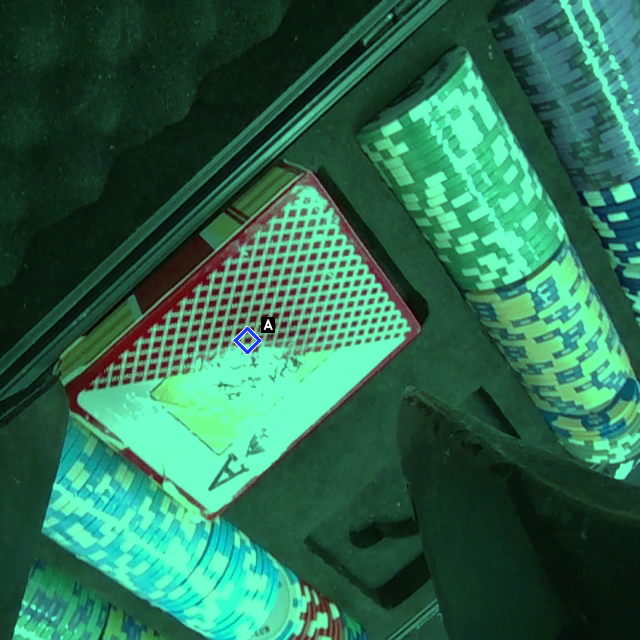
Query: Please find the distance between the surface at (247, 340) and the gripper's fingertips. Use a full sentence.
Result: The gap from the gripper tips to the surface at (247, 340) is around 0.8 inches.
